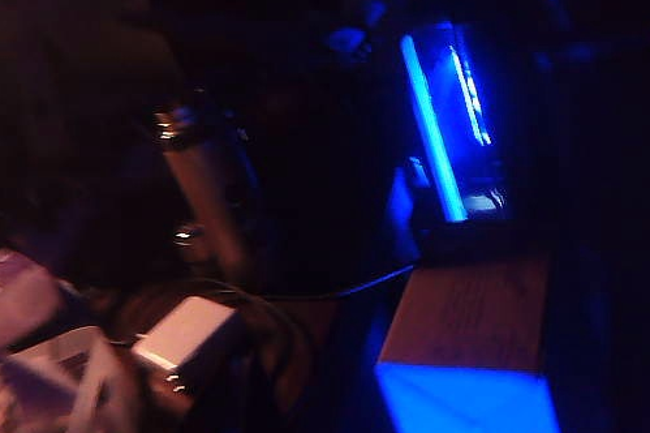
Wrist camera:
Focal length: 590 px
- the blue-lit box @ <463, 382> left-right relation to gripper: right
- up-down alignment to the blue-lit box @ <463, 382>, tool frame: down: 271 millimetres
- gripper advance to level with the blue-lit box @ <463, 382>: 195 millimetres
